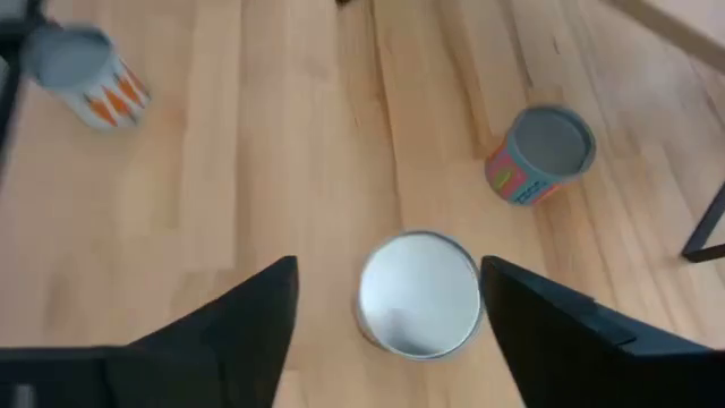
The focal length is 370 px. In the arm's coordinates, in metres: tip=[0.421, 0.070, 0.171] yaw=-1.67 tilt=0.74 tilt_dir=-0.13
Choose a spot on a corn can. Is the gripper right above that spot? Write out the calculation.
Corn can: pixel (419, 294)
Where the gripper would land: (373, 305)
Offset right in the picture ≈ 0.024 m
Offset up in the picture ≈ 0.006 m
Picture right, in the arm's axes = (cos(yaw), sin(yaw)) = (cos(-1.67), sin(-1.67)) = (-0.099, -0.995)
Picture up, in the arm's axes = (-sin(yaw), cos(yaw)) = (0.995, -0.099)
Move = offset right × picture right + offset up × picture up = 0.024 × (-0.099, -0.995) + 0.006 × (0.995, -0.099) = (0.004, -0.024) m
Target = tip + move = (0.421, 0.070) + (0.004, -0.024) = (0.425, 0.046) m
Distance to move = √(0.004² + (-0.024)²) = 0.024 m
Lined up (within 0.02 m)? 0.024 ≥ 0.02, so no
